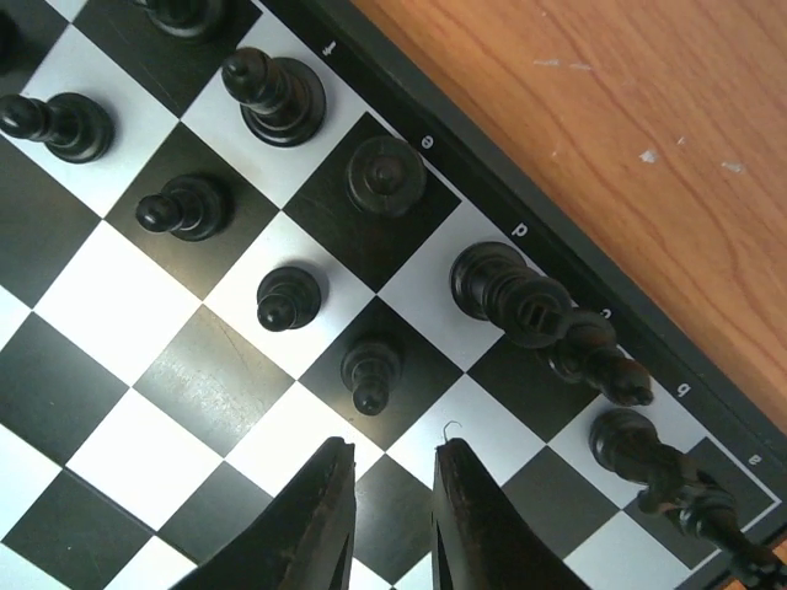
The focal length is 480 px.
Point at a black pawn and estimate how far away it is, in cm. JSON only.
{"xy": [279, 92], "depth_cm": 9.1}
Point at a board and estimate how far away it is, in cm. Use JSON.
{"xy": [160, 417], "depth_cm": 12.9}
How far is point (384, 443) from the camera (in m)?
0.131
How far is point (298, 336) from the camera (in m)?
0.125
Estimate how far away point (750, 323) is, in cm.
14.2
